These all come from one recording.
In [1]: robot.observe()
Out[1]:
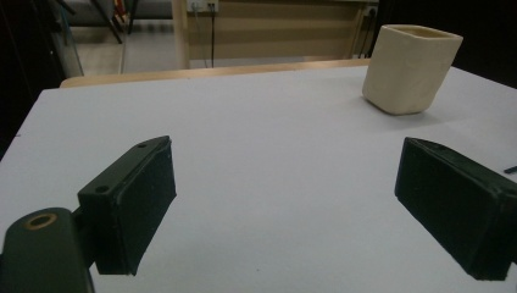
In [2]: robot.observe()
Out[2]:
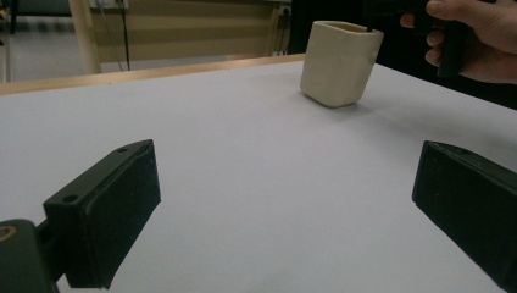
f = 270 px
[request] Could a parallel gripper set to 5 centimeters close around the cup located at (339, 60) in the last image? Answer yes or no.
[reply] no
